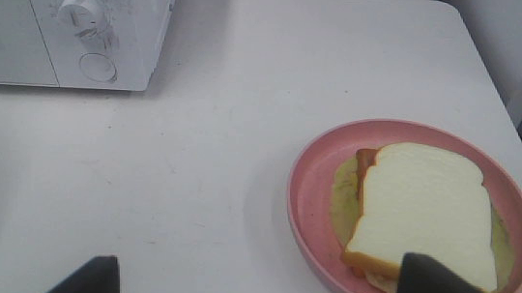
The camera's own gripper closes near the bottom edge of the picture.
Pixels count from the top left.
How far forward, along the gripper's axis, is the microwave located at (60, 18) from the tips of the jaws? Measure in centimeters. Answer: 35.9 cm
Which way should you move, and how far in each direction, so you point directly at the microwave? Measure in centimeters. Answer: 17.2 cm left, then 3.8 cm up
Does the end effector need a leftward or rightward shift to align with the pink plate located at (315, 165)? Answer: Right
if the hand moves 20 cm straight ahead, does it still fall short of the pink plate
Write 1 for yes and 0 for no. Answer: 1
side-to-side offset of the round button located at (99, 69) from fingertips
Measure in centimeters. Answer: 15.6 cm left
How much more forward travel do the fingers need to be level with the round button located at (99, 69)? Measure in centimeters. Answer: 40.4 cm
